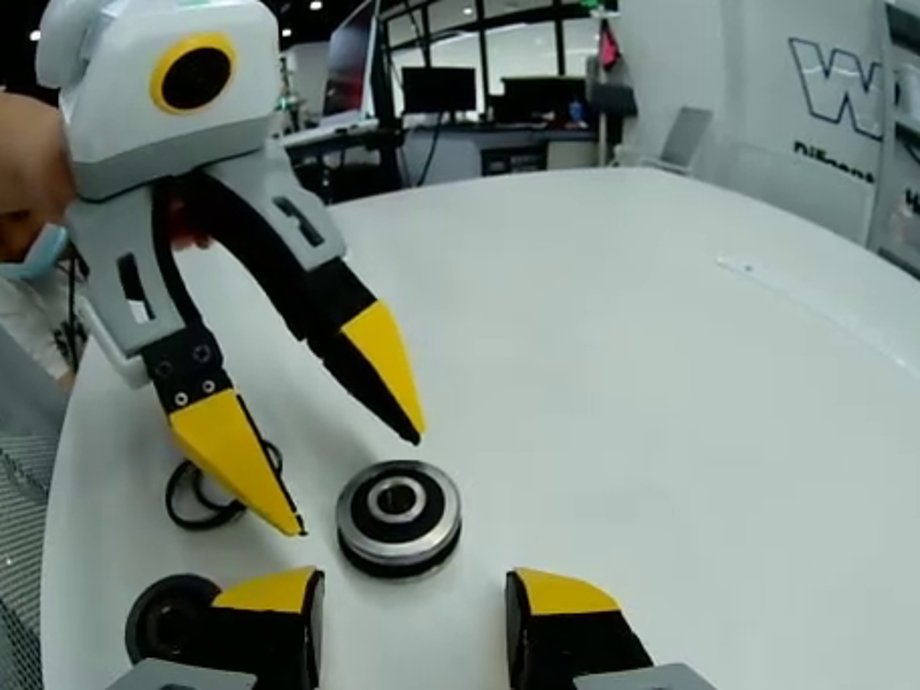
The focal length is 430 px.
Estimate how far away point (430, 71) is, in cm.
202.2
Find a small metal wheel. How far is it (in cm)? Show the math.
Pixel: (400, 507)
Edges: (337, 520), (461, 520)
Span in pixels = 461 - 337 = 124 px
Actual span ~ 4.0 cm
Depth = focal length * actual span / span in pixels = 430 * 4.0 / 124 = 13.9 cm
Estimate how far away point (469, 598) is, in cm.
12.4
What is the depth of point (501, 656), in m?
0.105
